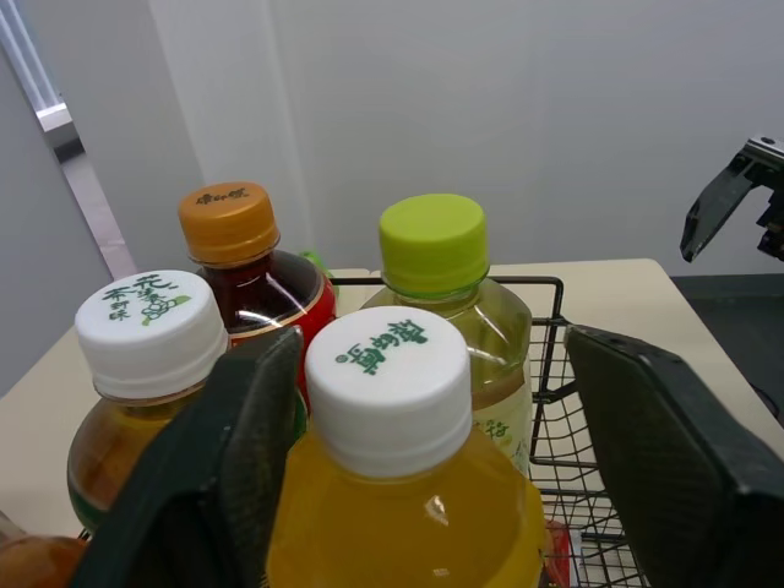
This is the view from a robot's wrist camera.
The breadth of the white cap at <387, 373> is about 27 mm.
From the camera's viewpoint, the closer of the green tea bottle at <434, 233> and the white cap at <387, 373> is the white cap.
